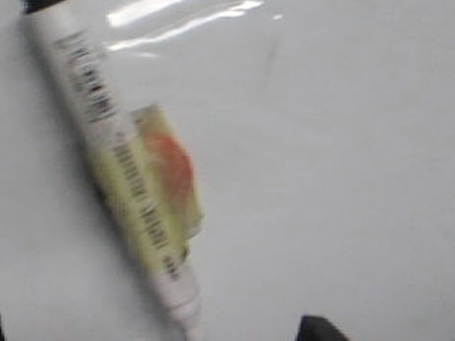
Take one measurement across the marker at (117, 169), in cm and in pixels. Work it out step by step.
Real span ≈ 1.7 cm
Edges: (96, 179), (148, 156)
Apparent span = √((148 − 96)² + (179 − 156)²) = 57 px
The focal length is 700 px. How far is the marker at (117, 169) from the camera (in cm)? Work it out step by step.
Depth = focal length × real span ÷ apparent span = 700 × 1.7 ÷ 57 = 20.9 cm
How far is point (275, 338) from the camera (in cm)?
25.3
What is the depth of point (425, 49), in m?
0.228
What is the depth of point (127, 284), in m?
0.239
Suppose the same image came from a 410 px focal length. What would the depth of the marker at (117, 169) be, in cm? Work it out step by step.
Depth = focal length × real span ÷ apparent span = 410 × 1.7 ÷ 57 = 12.2 cm
